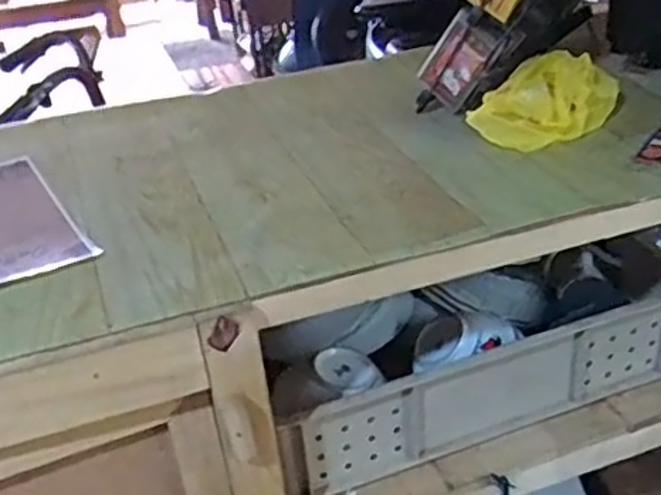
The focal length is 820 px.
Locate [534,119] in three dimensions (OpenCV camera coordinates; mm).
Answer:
(235, -147, 936)

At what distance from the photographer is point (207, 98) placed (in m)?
1.12

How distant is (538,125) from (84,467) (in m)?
0.61

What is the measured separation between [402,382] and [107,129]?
1.655 ft

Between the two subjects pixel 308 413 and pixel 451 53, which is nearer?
pixel 308 413

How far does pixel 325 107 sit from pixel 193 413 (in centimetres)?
48.3

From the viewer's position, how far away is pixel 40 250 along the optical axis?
0.82 meters

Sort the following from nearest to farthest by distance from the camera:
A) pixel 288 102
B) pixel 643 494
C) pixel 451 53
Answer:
pixel 451 53 → pixel 288 102 → pixel 643 494

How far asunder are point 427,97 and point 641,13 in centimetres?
48.7

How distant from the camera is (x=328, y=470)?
3.046 feet

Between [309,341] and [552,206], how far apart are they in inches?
14.37

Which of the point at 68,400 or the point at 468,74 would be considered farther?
the point at 468,74

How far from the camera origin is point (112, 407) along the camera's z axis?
0.73 metres

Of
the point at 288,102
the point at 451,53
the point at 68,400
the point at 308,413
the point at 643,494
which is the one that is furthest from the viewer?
the point at 643,494

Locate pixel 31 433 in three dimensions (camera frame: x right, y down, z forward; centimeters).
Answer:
(-25.7, 16.0, 71.1)

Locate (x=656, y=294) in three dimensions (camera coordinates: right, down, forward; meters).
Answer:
(0.407, 0.058, 1.006)

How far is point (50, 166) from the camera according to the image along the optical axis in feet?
3.24

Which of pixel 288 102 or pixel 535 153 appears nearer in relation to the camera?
pixel 535 153

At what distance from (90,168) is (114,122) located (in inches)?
5.50

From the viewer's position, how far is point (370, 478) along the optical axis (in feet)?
3.11

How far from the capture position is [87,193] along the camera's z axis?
916 millimetres

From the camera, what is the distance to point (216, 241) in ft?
2.67

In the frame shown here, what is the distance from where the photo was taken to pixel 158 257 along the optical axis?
0.80 m
